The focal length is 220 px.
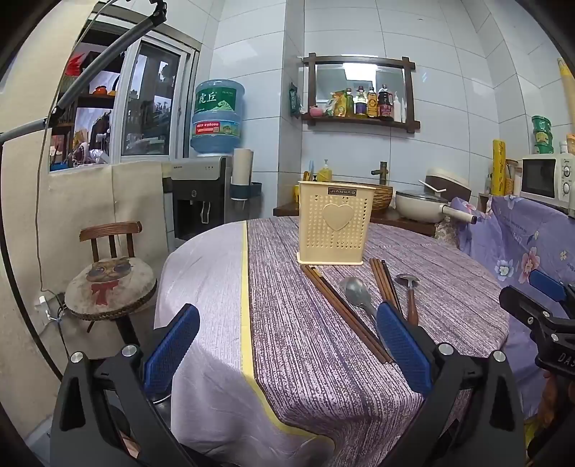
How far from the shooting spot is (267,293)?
1.033ft

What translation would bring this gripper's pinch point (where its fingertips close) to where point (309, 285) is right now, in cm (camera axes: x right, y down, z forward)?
(3.5, 3.5, 21.3)

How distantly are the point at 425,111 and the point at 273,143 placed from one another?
40.81 inches

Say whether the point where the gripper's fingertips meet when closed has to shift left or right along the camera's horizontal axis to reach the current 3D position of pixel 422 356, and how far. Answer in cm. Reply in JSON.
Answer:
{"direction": "right", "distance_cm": 5.1}

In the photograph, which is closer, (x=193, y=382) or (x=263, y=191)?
(x=193, y=382)

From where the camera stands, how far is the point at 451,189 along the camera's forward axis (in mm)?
930

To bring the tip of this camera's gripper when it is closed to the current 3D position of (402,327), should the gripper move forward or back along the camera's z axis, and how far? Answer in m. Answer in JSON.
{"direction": "back", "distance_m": 0.047}

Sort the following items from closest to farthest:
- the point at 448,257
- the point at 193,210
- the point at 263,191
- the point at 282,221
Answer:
the point at 448,257, the point at 282,221, the point at 193,210, the point at 263,191

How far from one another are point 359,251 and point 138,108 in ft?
3.846

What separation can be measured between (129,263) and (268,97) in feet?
3.339

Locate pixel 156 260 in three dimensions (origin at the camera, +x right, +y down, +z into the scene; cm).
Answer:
(-66.5, 9.8, 97.0)

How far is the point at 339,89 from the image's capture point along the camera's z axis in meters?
1.205

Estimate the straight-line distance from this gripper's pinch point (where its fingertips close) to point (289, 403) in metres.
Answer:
0.108

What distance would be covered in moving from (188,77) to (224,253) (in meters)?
1.161

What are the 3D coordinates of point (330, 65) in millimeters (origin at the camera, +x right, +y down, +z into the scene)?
(297, -1228, 1158)

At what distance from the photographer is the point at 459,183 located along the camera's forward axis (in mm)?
925

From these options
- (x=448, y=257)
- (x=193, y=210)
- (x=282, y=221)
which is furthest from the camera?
(x=193, y=210)

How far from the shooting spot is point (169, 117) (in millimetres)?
945

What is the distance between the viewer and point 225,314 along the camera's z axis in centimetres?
25.7

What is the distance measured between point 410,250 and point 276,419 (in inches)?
20.50

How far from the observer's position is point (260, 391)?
16.4 cm

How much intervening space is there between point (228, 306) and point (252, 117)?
3.566ft

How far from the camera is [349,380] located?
0.540 feet

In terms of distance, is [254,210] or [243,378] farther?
[254,210]

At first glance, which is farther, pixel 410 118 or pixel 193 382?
pixel 410 118

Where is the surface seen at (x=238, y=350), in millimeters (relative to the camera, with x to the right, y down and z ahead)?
(-50, 110, 200)

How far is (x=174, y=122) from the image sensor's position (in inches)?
37.70
